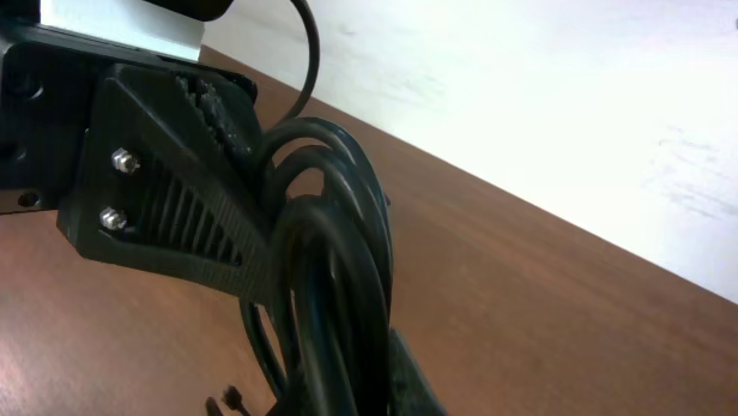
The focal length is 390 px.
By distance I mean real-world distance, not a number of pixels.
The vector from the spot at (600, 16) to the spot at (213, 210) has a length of 53.0 centimeters.
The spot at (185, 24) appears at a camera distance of 14.2 centimeters.
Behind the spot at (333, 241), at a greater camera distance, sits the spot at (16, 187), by 3.4 centimeters.
